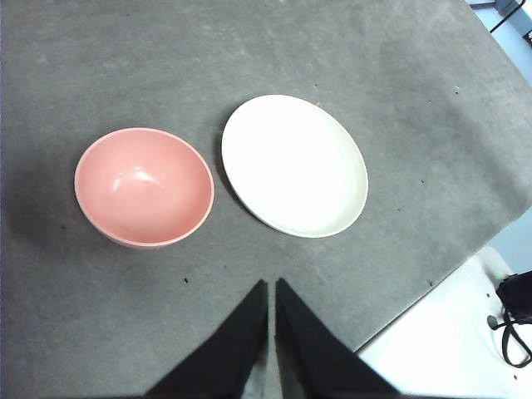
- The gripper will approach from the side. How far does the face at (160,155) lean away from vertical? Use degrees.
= 30
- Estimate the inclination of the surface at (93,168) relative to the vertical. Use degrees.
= 32
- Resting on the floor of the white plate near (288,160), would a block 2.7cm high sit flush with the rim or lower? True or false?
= false
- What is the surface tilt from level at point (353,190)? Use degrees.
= 20
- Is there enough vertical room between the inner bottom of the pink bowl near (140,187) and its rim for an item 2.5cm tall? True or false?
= true
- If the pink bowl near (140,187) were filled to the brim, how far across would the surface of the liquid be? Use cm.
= 11.6
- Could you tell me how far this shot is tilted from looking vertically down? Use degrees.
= 34
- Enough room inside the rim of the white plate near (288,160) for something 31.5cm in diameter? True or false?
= false
